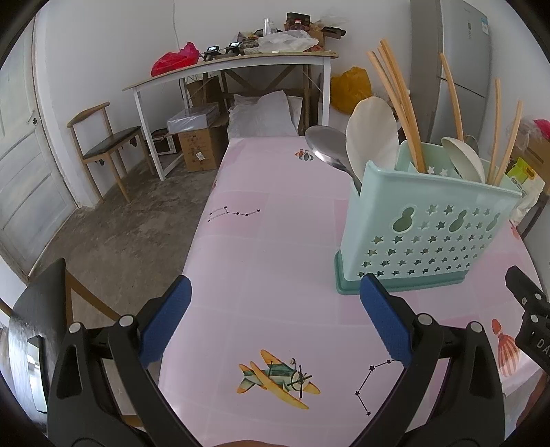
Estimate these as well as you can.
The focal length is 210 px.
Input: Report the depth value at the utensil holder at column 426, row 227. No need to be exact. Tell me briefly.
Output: The utensil holder at column 426, row 227 sits about 14 cm away.
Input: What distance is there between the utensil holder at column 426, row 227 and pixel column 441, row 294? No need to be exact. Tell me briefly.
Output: Somewhere around 12 cm.
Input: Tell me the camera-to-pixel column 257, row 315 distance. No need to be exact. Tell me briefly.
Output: I'd say 19 cm.
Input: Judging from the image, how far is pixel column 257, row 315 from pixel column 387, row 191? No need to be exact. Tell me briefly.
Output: Just about 16 cm.
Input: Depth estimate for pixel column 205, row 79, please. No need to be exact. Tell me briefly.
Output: Pixel column 205, row 79 sits about 143 cm away.
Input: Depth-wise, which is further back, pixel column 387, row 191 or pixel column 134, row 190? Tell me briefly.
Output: Pixel column 134, row 190, I'd say.
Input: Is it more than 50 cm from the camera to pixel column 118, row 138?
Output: Yes.
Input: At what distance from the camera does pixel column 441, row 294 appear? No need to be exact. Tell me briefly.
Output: Roughly 18 cm from the viewpoint.
